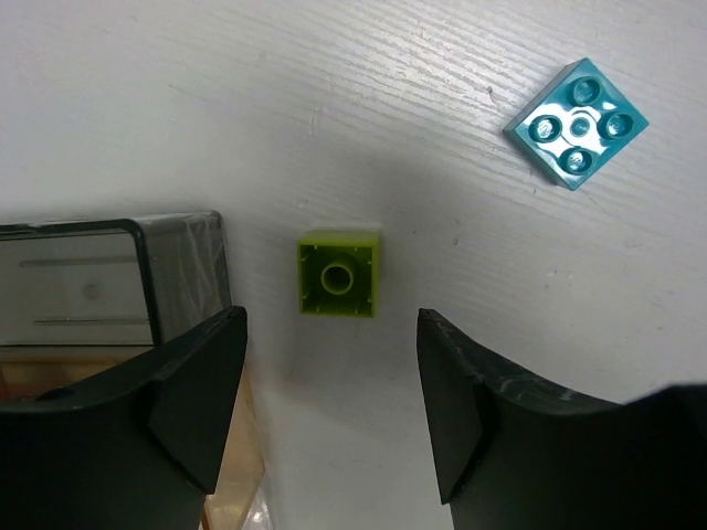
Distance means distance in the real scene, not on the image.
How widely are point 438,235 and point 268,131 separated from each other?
0.277 ft

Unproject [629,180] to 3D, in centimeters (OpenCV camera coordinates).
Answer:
(11.0, -3.4, 16.6)

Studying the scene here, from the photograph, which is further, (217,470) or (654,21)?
(654,21)

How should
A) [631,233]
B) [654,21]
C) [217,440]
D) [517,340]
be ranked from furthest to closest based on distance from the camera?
[517,340]
[631,233]
[654,21]
[217,440]

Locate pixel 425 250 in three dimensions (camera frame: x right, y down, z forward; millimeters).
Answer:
(35, -8, 188)

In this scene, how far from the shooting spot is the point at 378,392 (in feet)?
0.701

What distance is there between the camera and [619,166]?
165 millimetres

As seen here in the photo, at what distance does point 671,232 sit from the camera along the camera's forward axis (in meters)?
0.169

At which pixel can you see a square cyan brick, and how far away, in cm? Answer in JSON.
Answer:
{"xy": [577, 123], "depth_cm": 14.6}

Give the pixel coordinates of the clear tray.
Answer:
[99, 276]

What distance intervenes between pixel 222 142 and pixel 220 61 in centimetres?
3.3

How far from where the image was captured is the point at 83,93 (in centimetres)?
19.3

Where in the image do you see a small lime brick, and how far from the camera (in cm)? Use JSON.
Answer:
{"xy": [339, 274], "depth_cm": 18.0}

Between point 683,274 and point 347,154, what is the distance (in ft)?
0.474

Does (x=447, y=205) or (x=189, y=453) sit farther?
(x=447, y=205)

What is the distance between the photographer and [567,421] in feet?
0.156

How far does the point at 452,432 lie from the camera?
0.099 metres

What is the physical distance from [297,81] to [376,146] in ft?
0.136

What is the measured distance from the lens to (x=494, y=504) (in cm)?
7.5

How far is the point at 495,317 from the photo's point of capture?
19.2cm
